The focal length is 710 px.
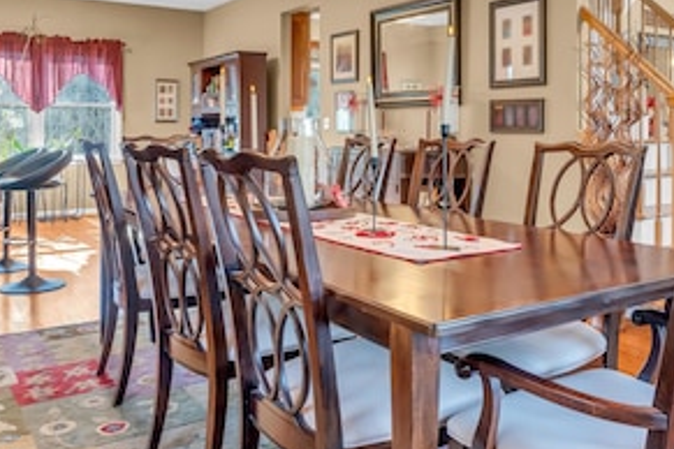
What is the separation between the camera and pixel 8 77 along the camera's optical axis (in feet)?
26.7

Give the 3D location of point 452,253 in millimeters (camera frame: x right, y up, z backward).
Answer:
(321, -73, -1947)

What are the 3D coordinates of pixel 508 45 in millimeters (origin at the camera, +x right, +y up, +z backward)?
(1164, 1215, -4593)

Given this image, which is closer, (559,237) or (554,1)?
(559,237)

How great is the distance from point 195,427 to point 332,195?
3.47 ft

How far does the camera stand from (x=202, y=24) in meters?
9.17

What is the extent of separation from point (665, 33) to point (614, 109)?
1747mm

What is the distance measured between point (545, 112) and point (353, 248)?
280 cm

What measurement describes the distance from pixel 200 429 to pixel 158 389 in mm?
309

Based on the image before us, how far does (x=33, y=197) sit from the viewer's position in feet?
16.0

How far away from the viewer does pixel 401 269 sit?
176 cm

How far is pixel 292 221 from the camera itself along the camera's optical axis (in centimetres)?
144

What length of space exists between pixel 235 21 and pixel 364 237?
6.69 metres

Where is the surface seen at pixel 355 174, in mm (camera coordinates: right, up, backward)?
(108, 278, -3798)

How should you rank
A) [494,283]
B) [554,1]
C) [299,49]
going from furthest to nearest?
[299,49] → [554,1] → [494,283]

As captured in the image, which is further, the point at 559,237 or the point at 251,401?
the point at 559,237

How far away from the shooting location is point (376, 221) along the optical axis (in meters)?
2.55

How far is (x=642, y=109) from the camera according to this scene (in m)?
4.16

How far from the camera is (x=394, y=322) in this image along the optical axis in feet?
4.52

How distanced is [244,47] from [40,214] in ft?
9.80

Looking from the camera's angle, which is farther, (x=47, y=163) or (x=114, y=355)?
(x=47, y=163)

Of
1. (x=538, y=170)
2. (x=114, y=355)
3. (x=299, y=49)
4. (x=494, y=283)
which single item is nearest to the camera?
(x=494, y=283)

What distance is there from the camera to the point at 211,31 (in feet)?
29.4
